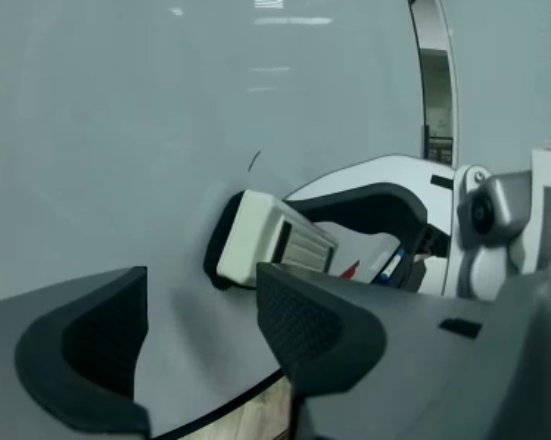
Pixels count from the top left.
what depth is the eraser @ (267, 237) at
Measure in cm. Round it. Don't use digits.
Thirteen centimetres.
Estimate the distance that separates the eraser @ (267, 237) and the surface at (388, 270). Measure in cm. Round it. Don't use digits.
Forty-three centimetres.
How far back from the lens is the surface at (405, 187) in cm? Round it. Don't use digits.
Thirteen centimetres.
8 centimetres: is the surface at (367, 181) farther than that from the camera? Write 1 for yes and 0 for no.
1
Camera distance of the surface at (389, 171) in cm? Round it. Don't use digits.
Fourteen centimetres.
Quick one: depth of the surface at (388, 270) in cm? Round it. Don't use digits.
Forty-seven centimetres.
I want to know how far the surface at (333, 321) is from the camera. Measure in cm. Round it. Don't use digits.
Six centimetres.
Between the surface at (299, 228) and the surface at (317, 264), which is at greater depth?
The surface at (317, 264).
